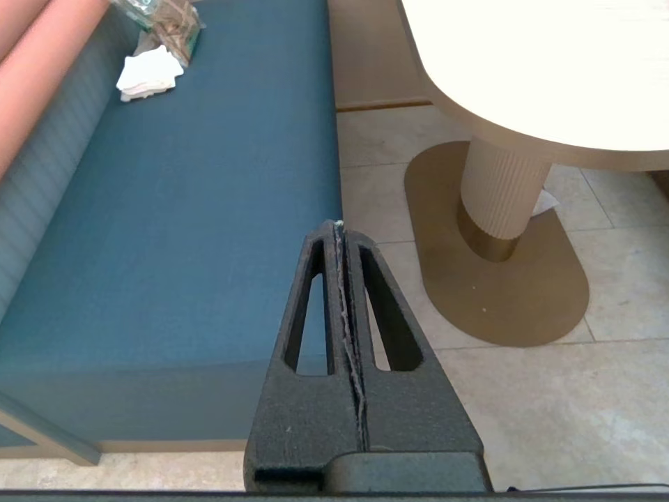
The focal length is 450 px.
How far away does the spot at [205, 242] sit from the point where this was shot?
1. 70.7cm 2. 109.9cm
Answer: 1
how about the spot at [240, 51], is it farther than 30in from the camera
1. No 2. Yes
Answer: 2
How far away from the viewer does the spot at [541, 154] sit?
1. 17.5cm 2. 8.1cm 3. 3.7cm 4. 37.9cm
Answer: 4
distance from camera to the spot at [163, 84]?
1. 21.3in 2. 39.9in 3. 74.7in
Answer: 2
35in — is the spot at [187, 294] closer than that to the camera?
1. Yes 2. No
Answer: 1
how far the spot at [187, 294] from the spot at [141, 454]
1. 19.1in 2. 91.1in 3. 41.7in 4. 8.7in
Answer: 1
